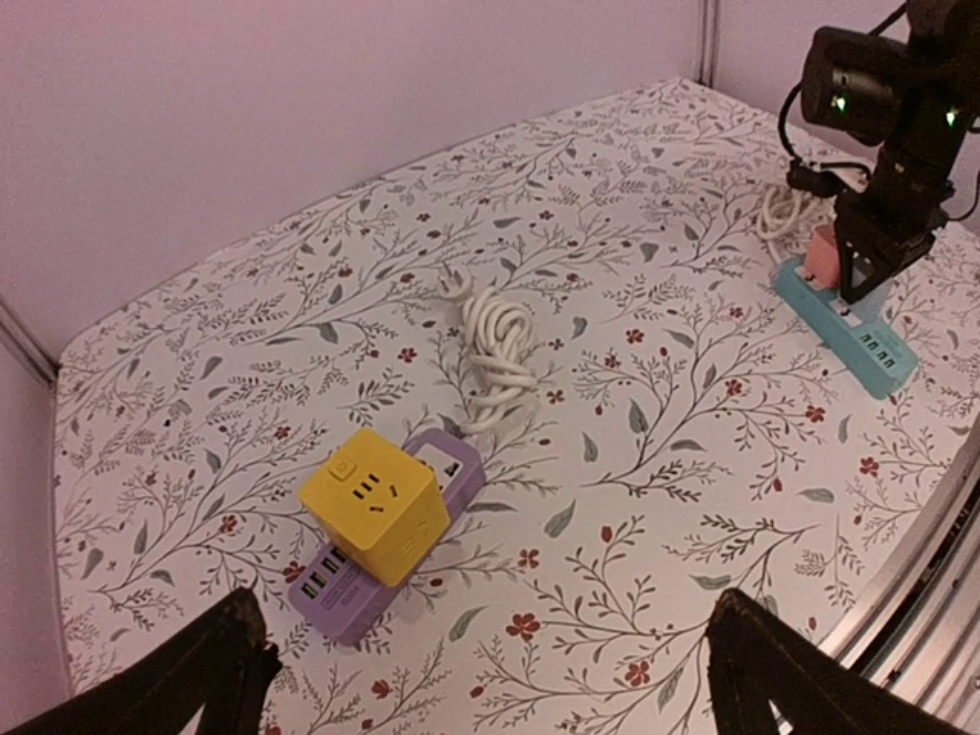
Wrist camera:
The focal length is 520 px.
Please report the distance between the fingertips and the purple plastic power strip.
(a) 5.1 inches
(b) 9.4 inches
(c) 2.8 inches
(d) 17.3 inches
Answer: b
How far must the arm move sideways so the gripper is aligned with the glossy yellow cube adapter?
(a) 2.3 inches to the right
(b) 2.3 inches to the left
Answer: b
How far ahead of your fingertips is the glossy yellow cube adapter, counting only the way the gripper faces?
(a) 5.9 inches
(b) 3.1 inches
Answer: a
